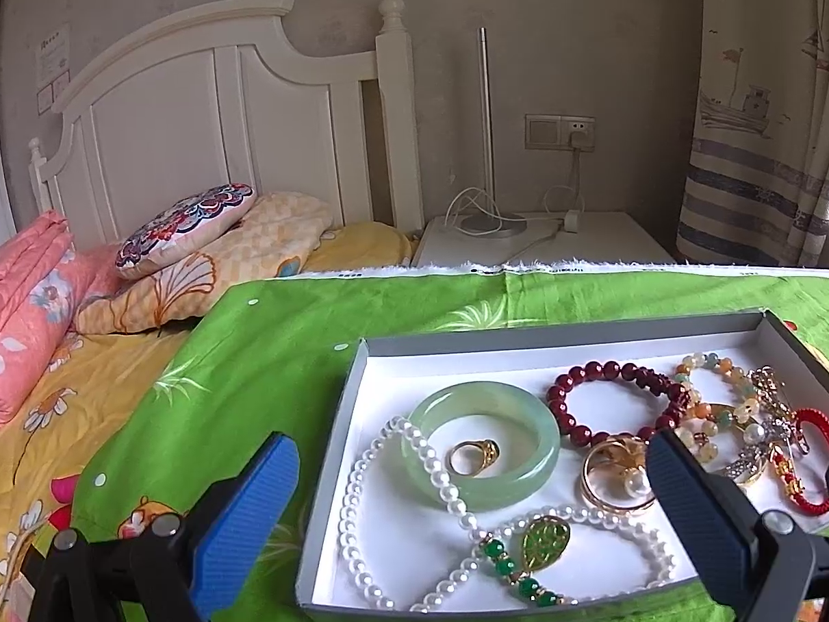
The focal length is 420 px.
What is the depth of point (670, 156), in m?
0.954
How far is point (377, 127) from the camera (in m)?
0.923
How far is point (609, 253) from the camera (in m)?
0.803
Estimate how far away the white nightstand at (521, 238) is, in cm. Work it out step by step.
True span: about 51.6 cm
Endpoints: (421, 240), (651, 237)
Apparent span = sqrt((651 - 421)^2 + (240 - 237)^2) = 230 px
Depth = focal length * true span / apparent span = 420 * 51.6 / 230 = 94.2 cm
